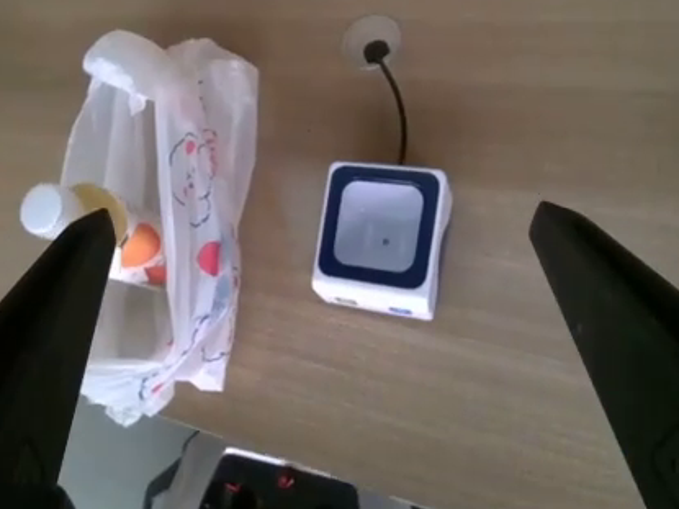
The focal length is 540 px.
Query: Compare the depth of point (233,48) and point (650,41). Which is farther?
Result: Point (233,48) sits farther back.
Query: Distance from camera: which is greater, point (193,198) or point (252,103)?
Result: Point (252,103) is further.
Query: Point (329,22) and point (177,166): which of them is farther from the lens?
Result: Looks like point (329,22).
